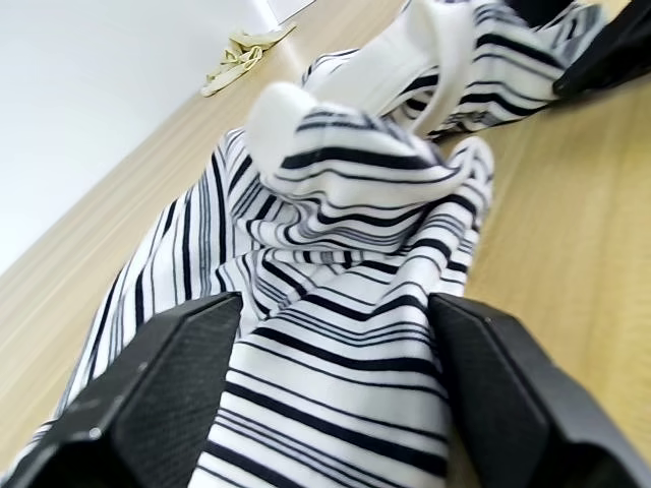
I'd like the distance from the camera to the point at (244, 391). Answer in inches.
Roughly 4.4 in from the viewpoint.

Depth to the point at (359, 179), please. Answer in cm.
It's 10.6 cm away.

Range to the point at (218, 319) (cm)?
That's 8.5 cm.

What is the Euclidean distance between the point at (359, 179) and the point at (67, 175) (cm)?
Roughly 68.4 cm in a straight line.

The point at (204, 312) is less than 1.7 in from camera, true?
No.

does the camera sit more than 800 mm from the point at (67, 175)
No.

